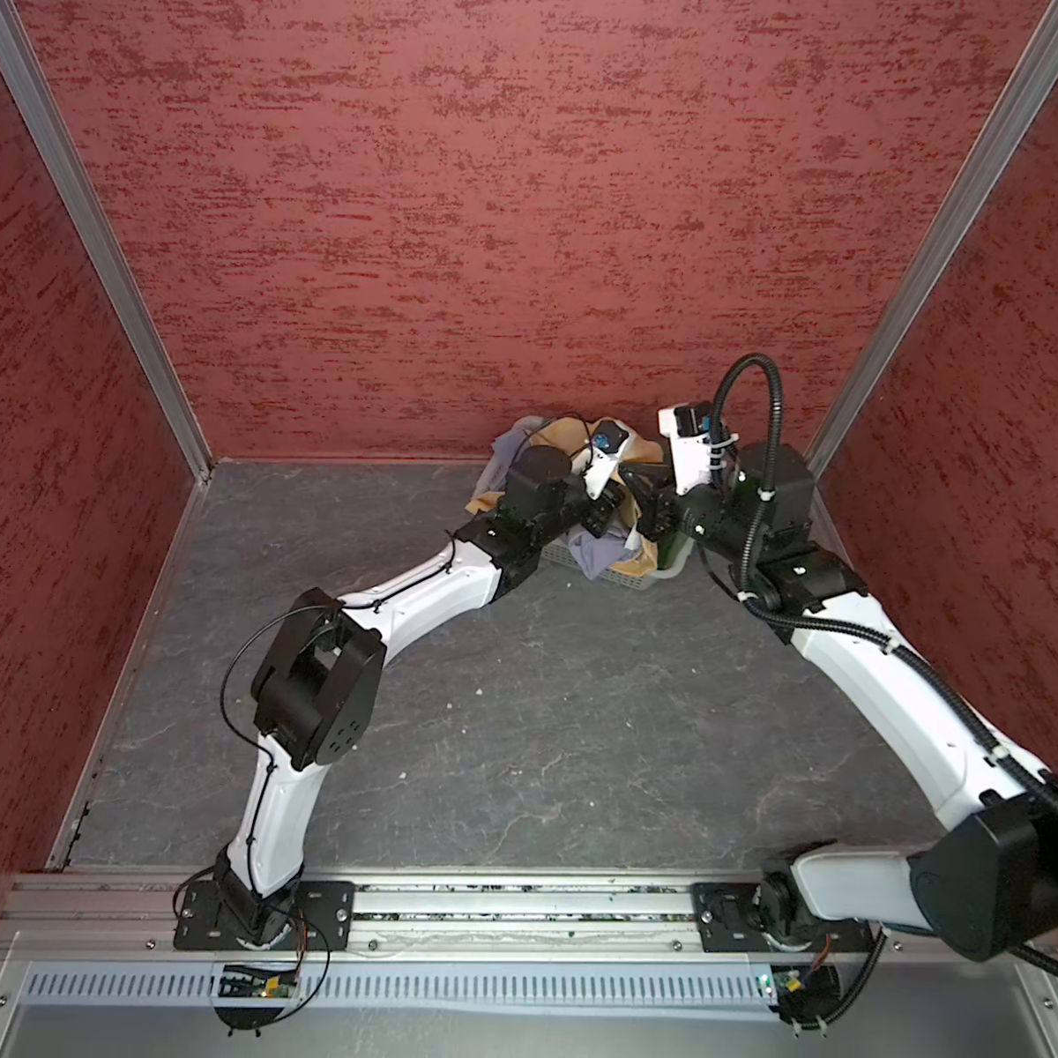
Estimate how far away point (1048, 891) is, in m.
0.430
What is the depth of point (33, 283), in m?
0.810
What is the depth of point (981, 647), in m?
0.857
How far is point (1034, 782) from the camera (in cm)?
41.9
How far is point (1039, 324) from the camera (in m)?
0.785
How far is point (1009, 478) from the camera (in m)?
0.825
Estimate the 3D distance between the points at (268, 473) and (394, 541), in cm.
30.5
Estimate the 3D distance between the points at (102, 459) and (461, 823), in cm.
73.7
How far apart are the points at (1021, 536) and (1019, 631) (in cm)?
12.0
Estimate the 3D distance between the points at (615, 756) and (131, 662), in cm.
76.6
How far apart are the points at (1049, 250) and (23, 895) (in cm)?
147.6
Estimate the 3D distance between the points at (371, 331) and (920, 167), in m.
0.816
